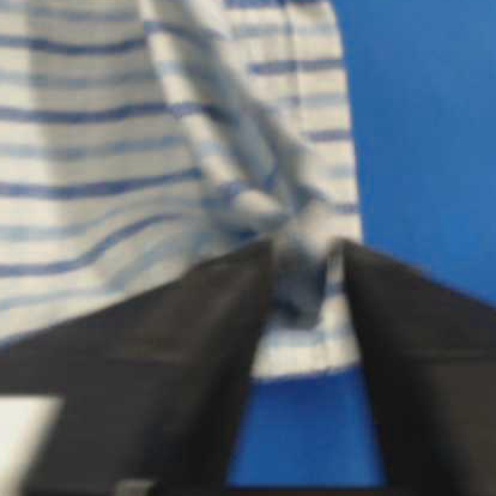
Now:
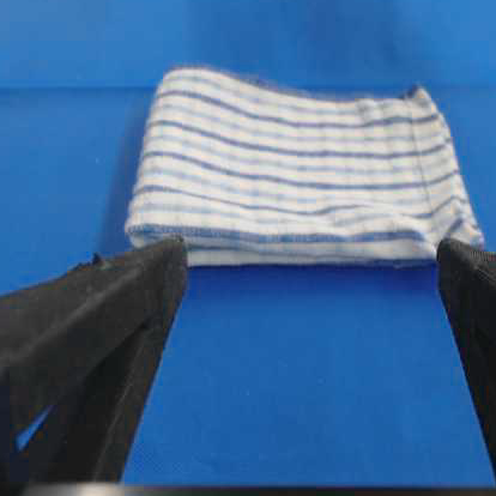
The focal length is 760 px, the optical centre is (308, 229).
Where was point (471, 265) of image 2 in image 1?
on the gripper
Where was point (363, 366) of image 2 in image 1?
out of view
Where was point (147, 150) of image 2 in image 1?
out of view
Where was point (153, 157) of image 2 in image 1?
out of view
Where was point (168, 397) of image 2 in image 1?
out of view
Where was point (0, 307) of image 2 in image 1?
on the gripper
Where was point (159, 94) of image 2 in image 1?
out of view
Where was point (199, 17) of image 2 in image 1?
out of view
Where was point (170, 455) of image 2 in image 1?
out of view
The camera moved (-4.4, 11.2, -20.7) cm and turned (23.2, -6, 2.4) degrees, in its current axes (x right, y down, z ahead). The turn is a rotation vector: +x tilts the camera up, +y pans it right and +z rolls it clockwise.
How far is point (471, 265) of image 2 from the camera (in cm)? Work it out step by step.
Same point in image 1: it moves with the camera, so can't triangulate
Depth ≈ 13.9 cm
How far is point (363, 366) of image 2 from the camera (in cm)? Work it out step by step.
Same point in image 1: out of view, so can't triangulate
Depth ≈ 35.2 cm
